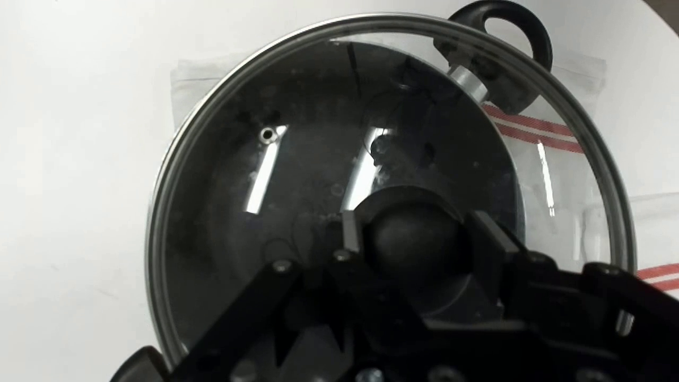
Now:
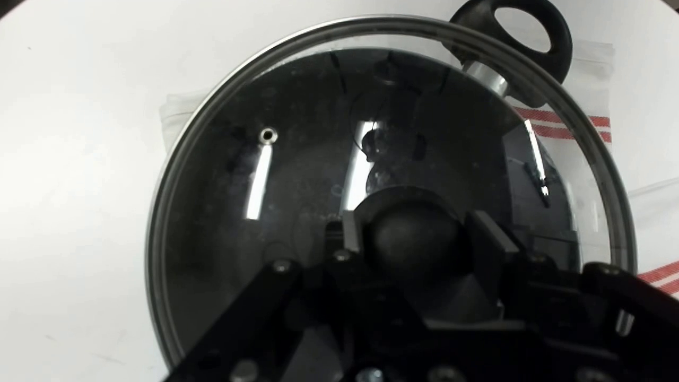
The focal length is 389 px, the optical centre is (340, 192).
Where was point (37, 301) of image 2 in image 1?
[45, 234]
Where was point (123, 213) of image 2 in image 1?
[128, 165]
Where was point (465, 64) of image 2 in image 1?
[447, 69]
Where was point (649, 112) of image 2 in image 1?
[630, 130]
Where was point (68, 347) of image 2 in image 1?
[69, 278]
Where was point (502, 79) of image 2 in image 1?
[482, 85]
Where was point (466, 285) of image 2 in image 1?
moved
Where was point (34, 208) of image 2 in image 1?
[48, 151]
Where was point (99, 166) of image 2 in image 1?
[110, 119]
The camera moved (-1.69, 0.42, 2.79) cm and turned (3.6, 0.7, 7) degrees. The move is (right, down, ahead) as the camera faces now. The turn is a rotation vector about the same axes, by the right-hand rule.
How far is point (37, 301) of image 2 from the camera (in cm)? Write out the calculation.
Match in image 1: (45, 234)
Lens distortion: small
Without the rotation = (45, 234) rotated by (-3.6, -0.7, -7) degrees = (43, 296)
Shift in x = 43 - 37 = 6 px, too small to triangulate
Depth ≈ 30.9 cm
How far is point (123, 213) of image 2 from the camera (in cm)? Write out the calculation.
Match in image 1: (128, 165)
Lens distortion: small
Without the rotation = (128, 165) rotated by (-3.6, -0.7, -7) degrees = (122, 216)
Shift in y = 216 - 213 = 3 px, too small to triangulate
Depth ≈ 32.3 cm
